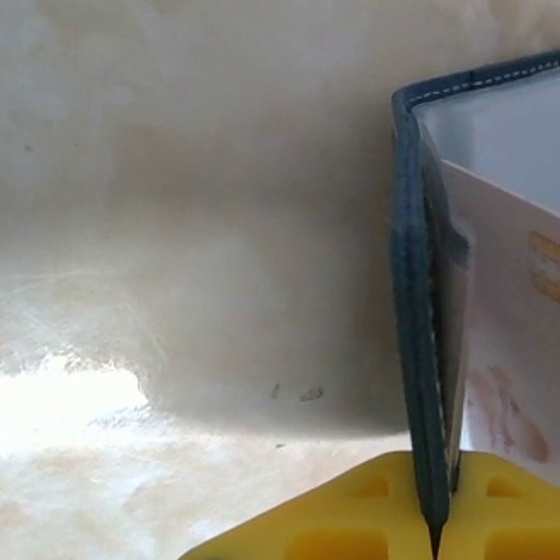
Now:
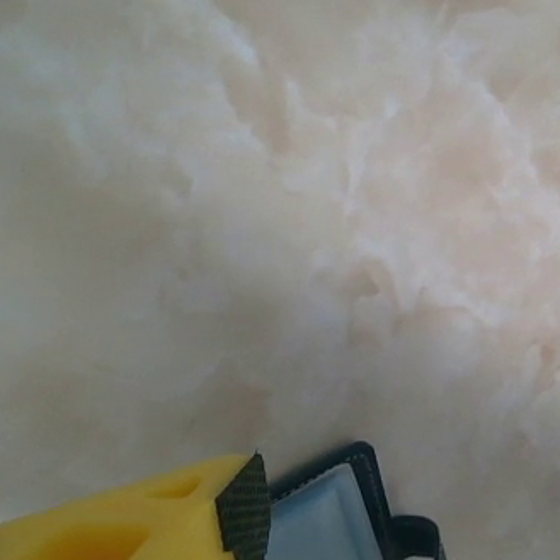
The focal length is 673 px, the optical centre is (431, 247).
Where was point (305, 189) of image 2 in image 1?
out of view
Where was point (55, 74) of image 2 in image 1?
out of view
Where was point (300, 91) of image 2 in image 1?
out of view
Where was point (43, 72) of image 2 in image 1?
out of view
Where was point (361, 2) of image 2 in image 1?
out of view
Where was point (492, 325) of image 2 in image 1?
out of view
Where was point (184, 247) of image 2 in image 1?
out of view
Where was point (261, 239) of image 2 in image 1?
out of view
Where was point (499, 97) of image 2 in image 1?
out of view
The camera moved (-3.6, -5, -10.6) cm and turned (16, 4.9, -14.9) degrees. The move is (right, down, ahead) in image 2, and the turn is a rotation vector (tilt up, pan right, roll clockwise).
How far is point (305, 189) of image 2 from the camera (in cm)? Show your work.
In image 1: out of view, so can't triangulate
Depth by eye ~ 19.6 cm
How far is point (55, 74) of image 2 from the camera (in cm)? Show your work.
In image 1: out of view, so can't triangulate
Depth by eye ~ 15.2 cm
